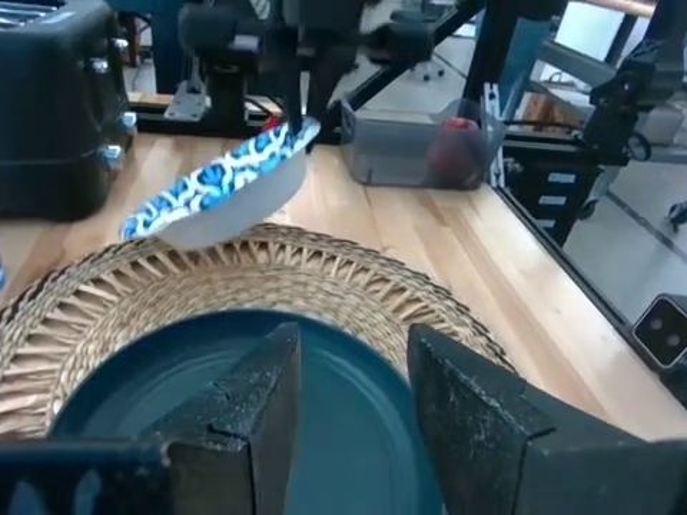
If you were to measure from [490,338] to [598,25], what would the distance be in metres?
3.204

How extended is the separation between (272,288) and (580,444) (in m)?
0.336

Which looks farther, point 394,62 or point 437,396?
point 394,62

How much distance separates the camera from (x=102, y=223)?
1.422 ft

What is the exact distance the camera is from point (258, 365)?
0.263 feet

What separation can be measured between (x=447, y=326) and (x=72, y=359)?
0.905 ft

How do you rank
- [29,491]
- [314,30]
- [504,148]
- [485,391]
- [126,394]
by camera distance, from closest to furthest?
[29,491] → [485,391] → [126,394] → [314,30] → [504,148]

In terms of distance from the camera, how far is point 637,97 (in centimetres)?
71.1

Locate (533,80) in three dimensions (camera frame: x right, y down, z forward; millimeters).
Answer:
(1339, -1255, 3384)

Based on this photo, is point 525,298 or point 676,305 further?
point 525,298

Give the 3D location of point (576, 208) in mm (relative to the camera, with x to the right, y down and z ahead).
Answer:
(389, -83, 805)

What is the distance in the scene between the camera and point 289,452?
88 mm

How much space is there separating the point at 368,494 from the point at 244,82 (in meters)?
0.564

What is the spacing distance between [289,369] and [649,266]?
2.624 m

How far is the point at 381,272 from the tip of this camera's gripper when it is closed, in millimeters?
318

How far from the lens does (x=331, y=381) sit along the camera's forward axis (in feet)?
0.981

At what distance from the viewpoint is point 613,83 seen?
28.76 inches

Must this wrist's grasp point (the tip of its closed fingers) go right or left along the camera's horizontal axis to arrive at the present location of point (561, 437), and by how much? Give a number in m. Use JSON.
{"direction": "right", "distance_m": 0.025}

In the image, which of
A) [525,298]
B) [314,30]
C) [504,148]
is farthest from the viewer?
[504,148]

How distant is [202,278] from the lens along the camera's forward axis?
1.248 ft

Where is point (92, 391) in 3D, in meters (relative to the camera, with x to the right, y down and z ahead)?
(-0.137, 0.073, 0.241)

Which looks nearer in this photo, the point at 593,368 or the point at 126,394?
the point at 126,394

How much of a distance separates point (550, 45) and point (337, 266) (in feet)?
10.846

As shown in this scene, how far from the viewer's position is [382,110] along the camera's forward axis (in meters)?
0.657

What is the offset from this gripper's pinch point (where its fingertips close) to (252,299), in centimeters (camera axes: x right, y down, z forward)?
(-7.6, 1.4, 25.7)

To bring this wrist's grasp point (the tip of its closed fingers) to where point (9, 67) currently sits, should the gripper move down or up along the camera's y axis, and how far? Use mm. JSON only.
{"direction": "up", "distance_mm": 170}

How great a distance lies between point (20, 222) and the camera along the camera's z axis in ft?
1.365
